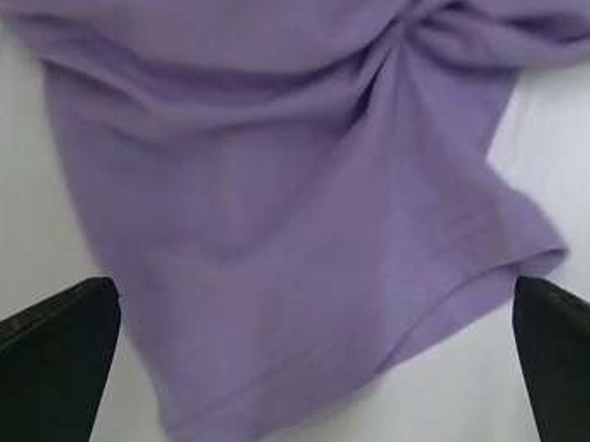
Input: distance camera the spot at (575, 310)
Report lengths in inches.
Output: ~4 in
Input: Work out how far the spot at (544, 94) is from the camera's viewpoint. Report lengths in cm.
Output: ~24 cm
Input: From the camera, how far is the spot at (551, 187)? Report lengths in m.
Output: ~0.24 m
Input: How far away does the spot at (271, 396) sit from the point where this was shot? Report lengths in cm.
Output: ~25 cm
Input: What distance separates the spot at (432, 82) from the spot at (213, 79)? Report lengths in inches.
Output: ~3 in
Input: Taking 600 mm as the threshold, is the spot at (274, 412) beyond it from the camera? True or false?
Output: false
